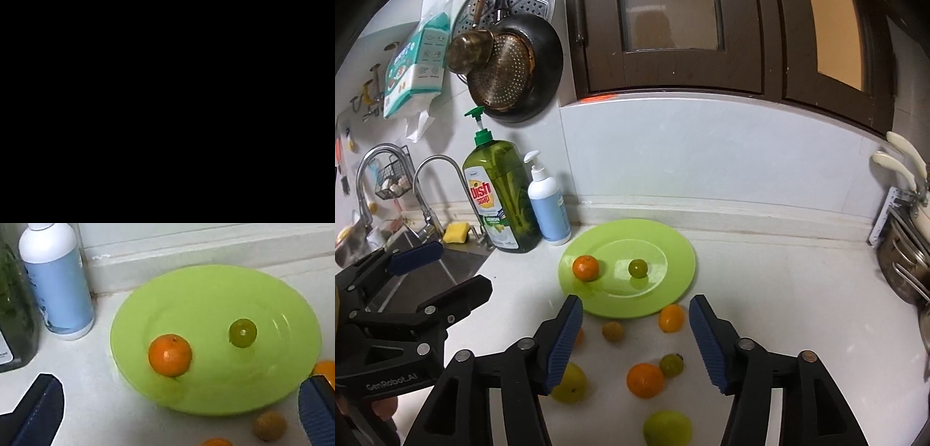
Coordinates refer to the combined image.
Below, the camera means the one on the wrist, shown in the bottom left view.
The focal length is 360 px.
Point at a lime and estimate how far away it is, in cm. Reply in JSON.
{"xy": [243, 334], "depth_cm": 35.7}
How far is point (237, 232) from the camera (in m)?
0.467
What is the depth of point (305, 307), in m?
0.390
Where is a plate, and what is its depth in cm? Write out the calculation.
Location: (278, 296)
Opposite edges: (110, 341), (321, 341)
Size in pixels = 321 − 110 = 211 px
True size ≈ 22.0 cm
Distance = focal length × true size / size in pixels = 360 × 22.0 / 211 = 37.5 cm
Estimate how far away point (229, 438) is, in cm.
29.0
